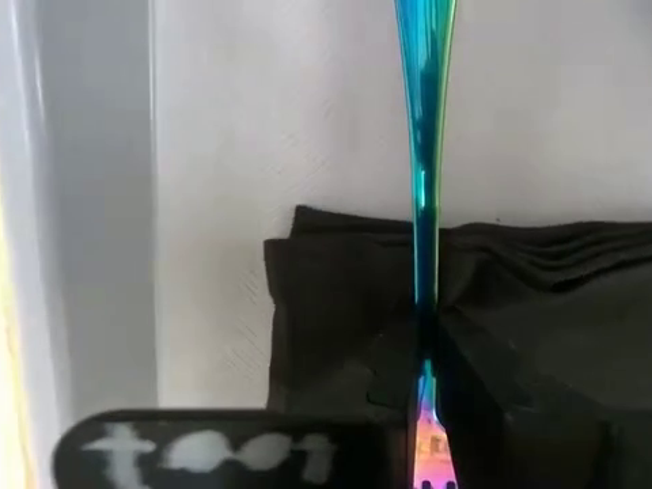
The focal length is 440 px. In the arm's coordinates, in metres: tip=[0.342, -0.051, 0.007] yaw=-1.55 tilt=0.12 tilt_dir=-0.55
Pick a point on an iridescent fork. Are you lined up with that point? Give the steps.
Iridescent fork: at (423, 204)
Spot straight below the gripper: (422, 299)
Error right in the image ~ 0.000 m
Error up in the image ~ 0.028 m
Image right, in the arm's axes = (cos(yaw), sin(yaw)) = (cos(-1.55), sin(-1.55)) = (0.021, -1.000)
Image up, in the arm's axes = (-sin(yaw), cos(yaw)) = (1.000, 0.021)
Move = error right * image right + error up * image up = 0.000 * (0.021, -1.000) + 0.028 * (1.000, 0.021) = (0.028, 0.001) m
Target = tip + move = (0.342, -0.051) + (0.028, 0.001) = (0.370, -0.050) m
Distance to move = sqrt(0.028**2 + 0.001**2) = 0.028 m
Lined up (within 0.02 m)? 0.028 >= 0.02, so no
